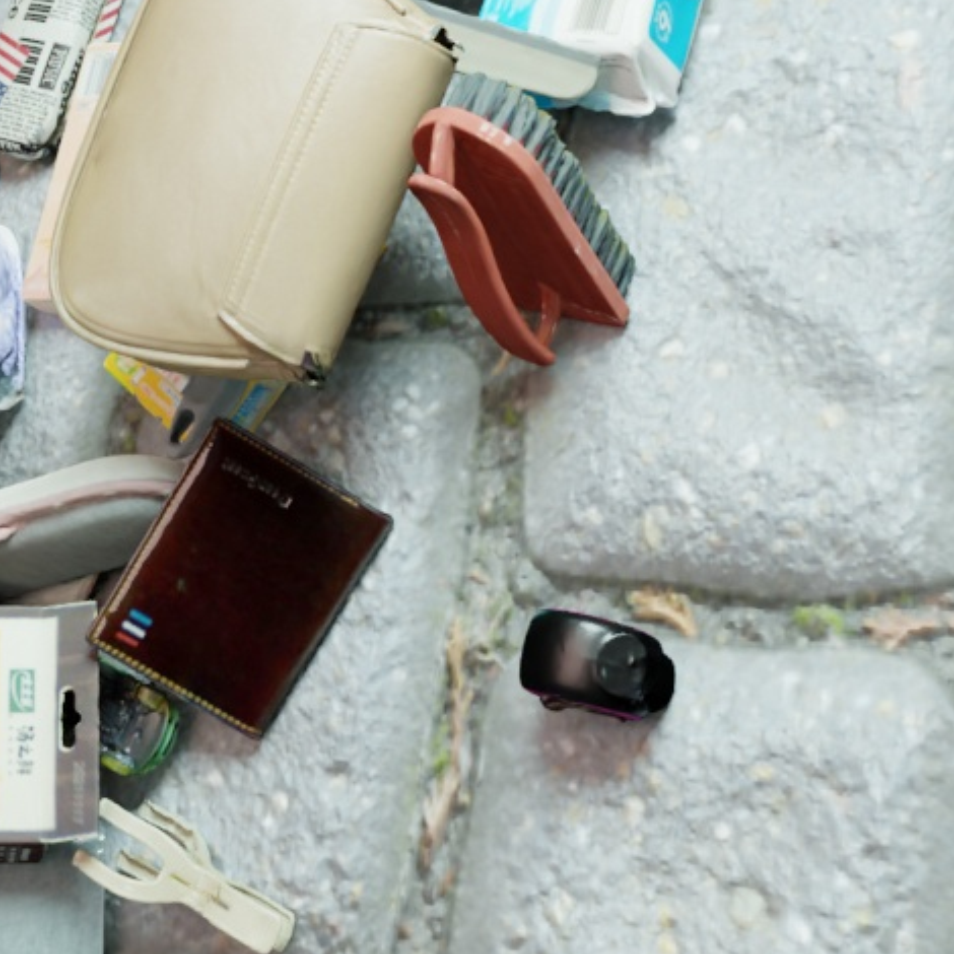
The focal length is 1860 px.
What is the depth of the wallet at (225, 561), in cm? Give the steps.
Endpoints: (308, 466), (168, 693)
Actual size ≈ 12.4 cm
Size in the image = √((308 - 168)² + (693 - 466)²) = 267 px
Distance = focal length · actual size / size in the image = 1860 · 12.4 / 267 = 86.4 cm
